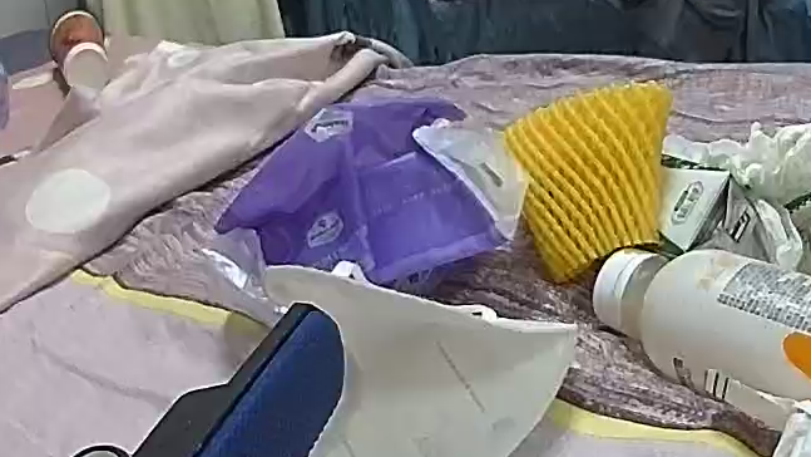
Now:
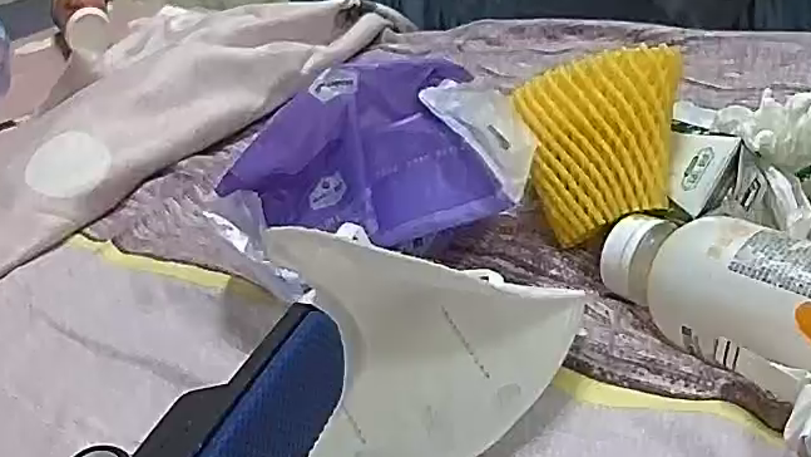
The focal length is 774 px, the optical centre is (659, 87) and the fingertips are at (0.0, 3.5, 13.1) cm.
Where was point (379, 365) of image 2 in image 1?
[377, 398]
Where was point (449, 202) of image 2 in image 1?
[444, 239]
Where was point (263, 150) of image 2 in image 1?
[261, 187]
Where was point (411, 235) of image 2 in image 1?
[407, 271]
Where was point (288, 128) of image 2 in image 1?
[286, 167]
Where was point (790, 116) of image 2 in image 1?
[778, 149]
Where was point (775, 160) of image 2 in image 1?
[764, 192]
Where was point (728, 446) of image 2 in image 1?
out of view
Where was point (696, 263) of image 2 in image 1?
[686, 295]
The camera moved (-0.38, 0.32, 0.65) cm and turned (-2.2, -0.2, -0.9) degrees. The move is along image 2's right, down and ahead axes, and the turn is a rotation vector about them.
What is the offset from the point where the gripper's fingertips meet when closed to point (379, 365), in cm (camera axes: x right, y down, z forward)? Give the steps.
Match in image 1: (377, 398)
Lens distortion: too large to triangulate
Depth ≈ 24.8 cm
Right of the camera ≈ -9.9 cm
Down from the camera ≈ 9.8 cm
From the fingertips = (right, down, depth) - fingertips = (-9.9, 9.8, 24.8) - (0.0, 3.5, 13.1) = (-9.9, 6.3, 11.7) cm
Between the fingers? no
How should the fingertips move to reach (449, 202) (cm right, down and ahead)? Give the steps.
Match in image 1: (444, 239)
Lens distortion: small
Without the rotation = (444, 239) rotated by (2.2, 0.2, 0.9) degrees = (446, 205)
Parallax in x = 446 - 449 = -3 px, too small to triangulate
Depth ≈ 32.9 cm
Right of the camera ≈ -9.2 cm
Down from the camera ≈ 5.0 cm
From the fingertips = (right, down, depth) - fingertips = (-9.2, 5.0, 32.9) - (0.0, 3.5, 13.1) = (-9.2, 1.5, 19.8) cm
Between the fingers? no
